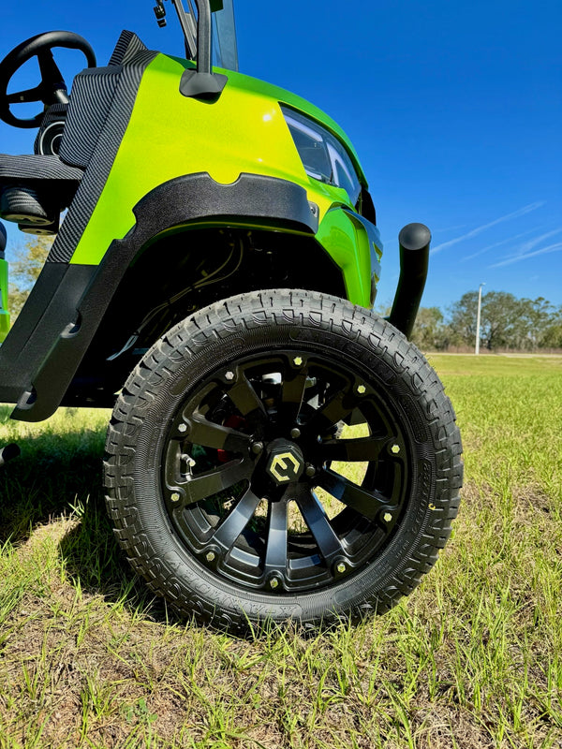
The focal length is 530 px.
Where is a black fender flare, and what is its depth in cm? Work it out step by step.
Pixel: (121, 255)
Opposite edges: (0, 384), (267, 176)
Apparent span = sqrt((267 - 0)^2 + (384 - 176)^2) = 338 px
True span: about 53.5 cm
Depth = focal length * true span / apparent span = 530 * 53.5 / 338 = 83.9 cm
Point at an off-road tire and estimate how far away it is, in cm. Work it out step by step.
Pixel: (208, 365)
Opposite edges: (104, 475), (458, 433)
Apparent span = sqrt((458 - 104)^2 + (475 - 433)^2) = 356 px
True span: about 56.6 cm
Depth = focal length * true span / apparent span = 530 * 56.6 / 356 = 84.3 cm
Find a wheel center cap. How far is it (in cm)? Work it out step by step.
Pixel: (284, 462)
Opposite edges: (281, 438), (288, 483)
Apparent span = sqrt((288 - 281)^2 + (483 - 438)^2) = 46 px
True span: about 7.5 cm
Depth = focal length * true span / apparent span = 530 * 7.5 / 46 = 86.4 cm
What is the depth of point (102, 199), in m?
0.826
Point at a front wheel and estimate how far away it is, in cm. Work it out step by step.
Pixel: (282, 462)
Opposite edges: (105, 481), (459, 445)
Apparent span = sqrt((459 - 105)^2 + (481 - 445)^2) = 356 px
True span: about 57.3 cm
Depth = focal length * true span / apparent span = 530 * 57.3 / 356 = 85.3 cm
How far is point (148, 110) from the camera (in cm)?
82.1
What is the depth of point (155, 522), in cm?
82.9
